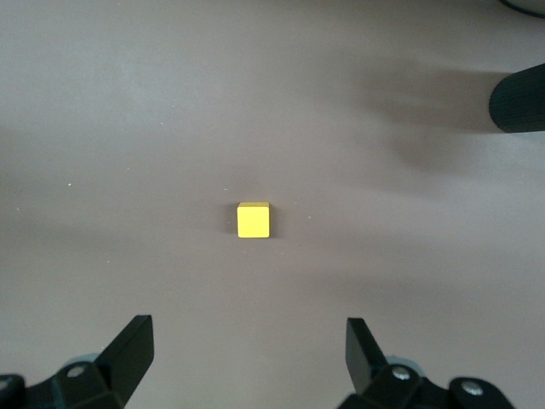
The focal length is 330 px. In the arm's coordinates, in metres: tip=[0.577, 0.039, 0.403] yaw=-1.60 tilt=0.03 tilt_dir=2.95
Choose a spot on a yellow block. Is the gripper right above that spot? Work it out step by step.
Yellow block: pixel (252, 213)
Where the gripper would land: (266, 212)
Offset right in the picture ~ -0.022 m
Offset up in the picture ~ -0.002 m
Picture right, in the arm's axes = (cos(yaw), sin(yaw)) = (cos(-1.60), sin(-1.60)) = (-0.029, -1.000)
Picture up, in the arm's axes = (-sin(yaw), cos(yaw)) = (1.000, -0.029)
Move = offset right * picture right + offset up * picture up = -0.022 * (-0.029, -1.000) + (-0.002) * (1.000, -0.029) = (-0.001, 0.022) m
Target = tip + move = (0.577, 0.039) + (-0.001, 0.022) = (0.576, 0.061) m
Length of the move = sqrt((-0.001)**2 + 0.022**2) = 0.022 m
Lined up (within 0.02 m)? 0.022 >= 0.02, so no
